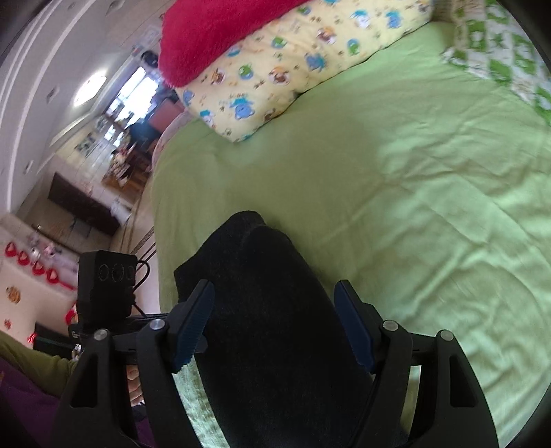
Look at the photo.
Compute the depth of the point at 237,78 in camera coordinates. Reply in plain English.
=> About 10.0 inches.
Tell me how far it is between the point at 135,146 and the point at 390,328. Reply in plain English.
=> roughly 182.7 inches
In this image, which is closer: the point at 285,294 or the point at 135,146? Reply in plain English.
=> Looks like the point at 285,294.
